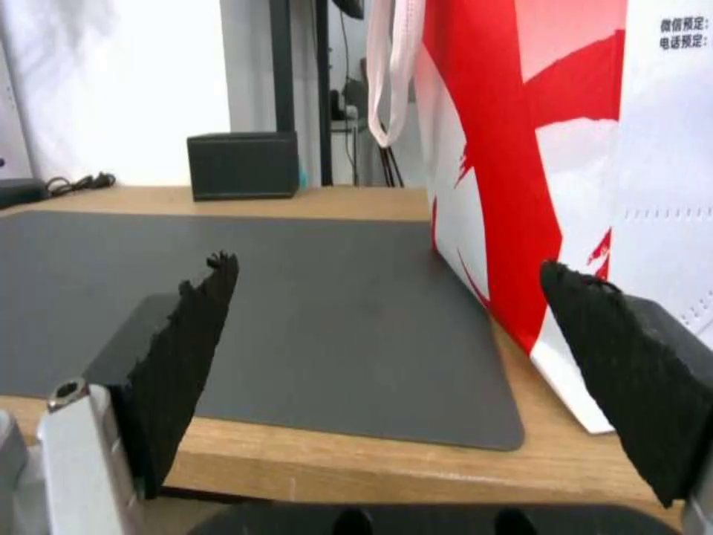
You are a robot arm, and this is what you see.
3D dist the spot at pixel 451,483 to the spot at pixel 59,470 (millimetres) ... 172
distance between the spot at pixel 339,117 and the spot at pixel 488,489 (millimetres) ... 2027
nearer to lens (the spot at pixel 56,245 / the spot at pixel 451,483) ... spot at pixel 451,483
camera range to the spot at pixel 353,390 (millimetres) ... 246
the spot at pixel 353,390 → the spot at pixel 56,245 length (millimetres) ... 525
